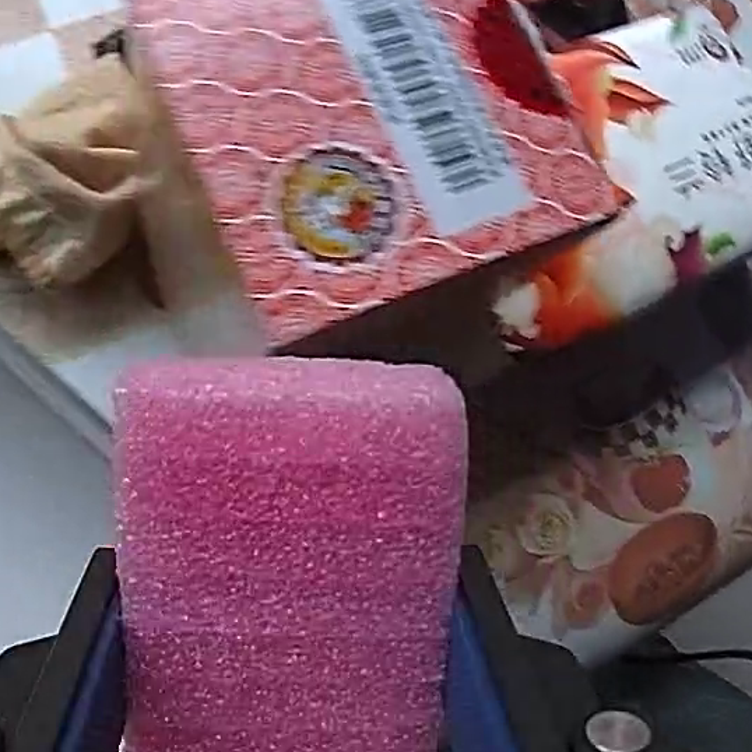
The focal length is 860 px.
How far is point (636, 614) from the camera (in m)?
0.29
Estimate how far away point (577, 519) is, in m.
0.29
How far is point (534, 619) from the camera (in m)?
0.28
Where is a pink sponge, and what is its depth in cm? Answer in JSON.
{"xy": [292, 498], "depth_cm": 10.1}
